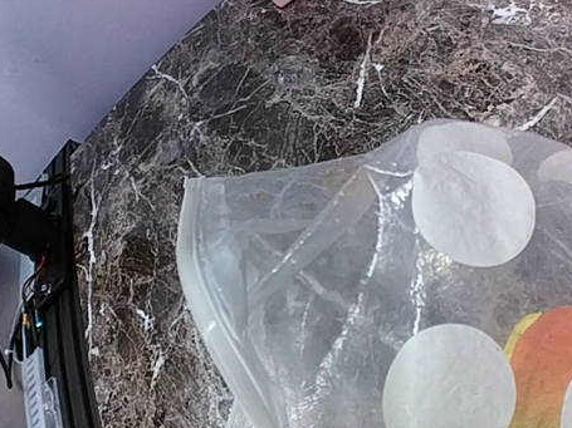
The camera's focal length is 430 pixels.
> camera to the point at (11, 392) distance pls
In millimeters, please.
The photo places the point at (11, 392) at a depth of 405 mm.
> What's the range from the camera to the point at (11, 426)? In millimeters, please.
The point at (11, 426) lies at roughly 379 mm from the camera.
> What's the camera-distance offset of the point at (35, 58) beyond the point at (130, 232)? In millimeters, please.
The extra depth of the point at (35, 58) over the point at (130, 232) is 135 mm.
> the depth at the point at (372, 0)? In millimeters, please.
Looking through the camera, the point at (372, 0) is about 368 mm away.
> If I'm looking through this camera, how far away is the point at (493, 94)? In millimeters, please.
From the lens, the point at (493, 94) is about 251 mm away.
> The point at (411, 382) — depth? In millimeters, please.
The point at (411, 382) sits 213 mm from the camera.
